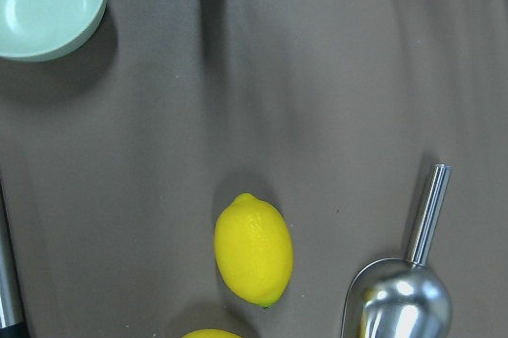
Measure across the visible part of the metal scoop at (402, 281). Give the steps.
Actual size ~ 7.7 cm
Edge pixels: (355, 277), (443, 285)
Apparent size = sqrt((443 - 355)**2 + (285 - 277)**2) = 88 px
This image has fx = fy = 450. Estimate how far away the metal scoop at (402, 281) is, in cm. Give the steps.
Distance from the camera = focal length * actual size / apparent size = 450 * 7.7 / 88 = 39.4 cm
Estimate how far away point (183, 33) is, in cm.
42.9
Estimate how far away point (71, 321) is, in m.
0.383
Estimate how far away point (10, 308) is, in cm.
36.1
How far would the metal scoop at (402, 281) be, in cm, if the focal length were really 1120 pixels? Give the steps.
Distance from the camera = focal length * actual size / apparent size = 1120 * 7.7 / 88 = 98.0 cm
